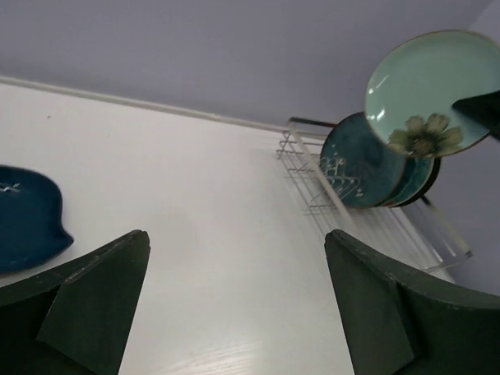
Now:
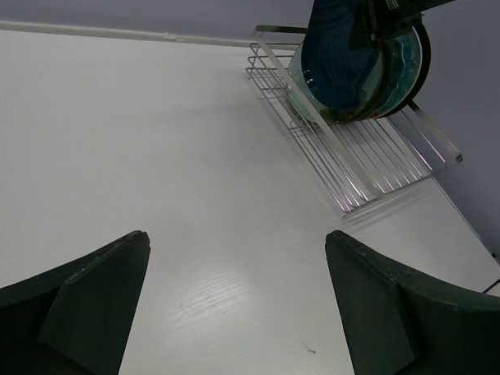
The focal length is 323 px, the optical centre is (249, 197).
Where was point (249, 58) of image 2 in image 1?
[280, 142]
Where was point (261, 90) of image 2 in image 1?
[288, 169]
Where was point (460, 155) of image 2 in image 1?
[469, 251]
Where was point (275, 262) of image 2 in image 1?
[284, 327]
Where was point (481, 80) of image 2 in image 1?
[489, 185]
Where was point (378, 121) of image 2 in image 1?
[393, 210]
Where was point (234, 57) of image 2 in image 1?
[268, 140]
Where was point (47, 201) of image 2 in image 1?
[93, 237]
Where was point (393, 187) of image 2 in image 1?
hidden
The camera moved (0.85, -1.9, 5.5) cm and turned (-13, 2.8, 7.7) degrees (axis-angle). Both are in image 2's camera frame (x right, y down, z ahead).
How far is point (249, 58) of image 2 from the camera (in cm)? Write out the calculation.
Same point in image 1: (280, 142)
Lens distortion: small
Without the rotation = (280, 142) rotated by (13, -2.8, -7.7) degrees = (252, 60)
Shift in x = 252 - 249 = 3 px, too small to triangulate
Estimated depth ~ 71.3 cm
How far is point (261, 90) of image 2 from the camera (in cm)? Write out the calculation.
Same point in image 1: (288, 169)
Lens distortion: small
Without the rotation = (288, 169) rotated by (13, -2.8, -7.7) degrees = (264, 89)
Shift in x = 264 - 261 = 3 px, too small to triangulate
Estimated depth ~ 67.1 cm
